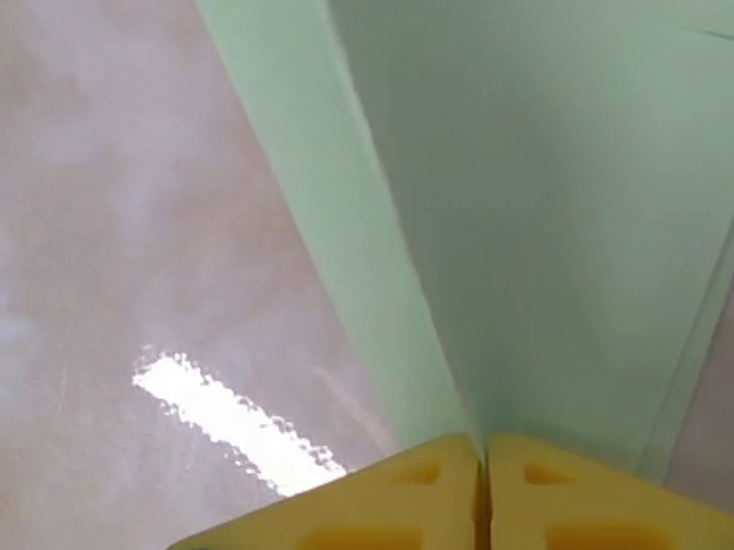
Input: Sideways and up-down adjustment to point the claw at the paper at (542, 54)? Round it.
Output: Right: 1 cm / up: 4 cm
